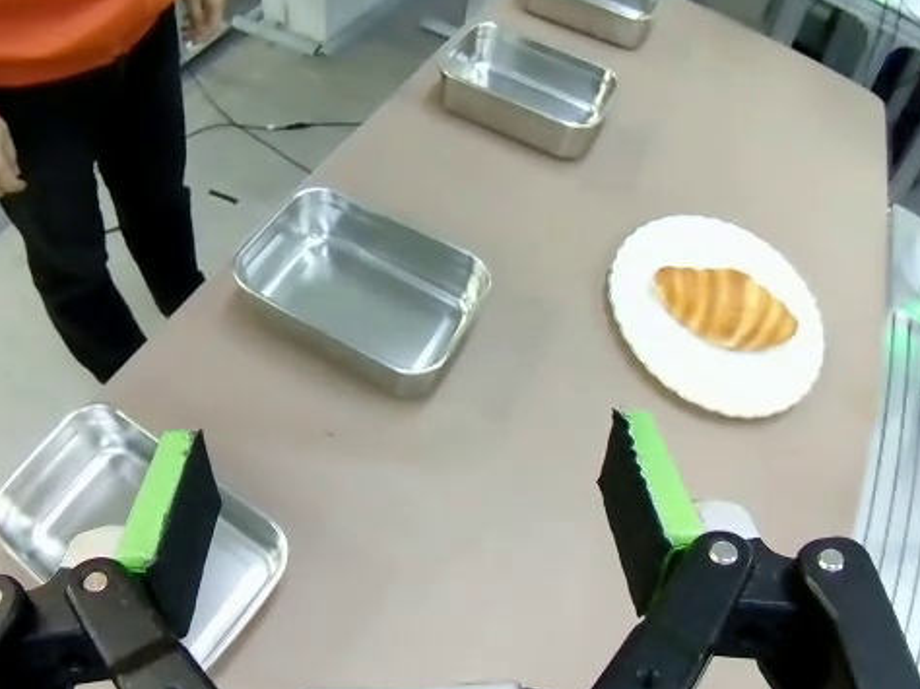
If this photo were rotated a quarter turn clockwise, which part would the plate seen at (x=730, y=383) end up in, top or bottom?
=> bottom
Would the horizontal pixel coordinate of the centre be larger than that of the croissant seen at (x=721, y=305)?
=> no
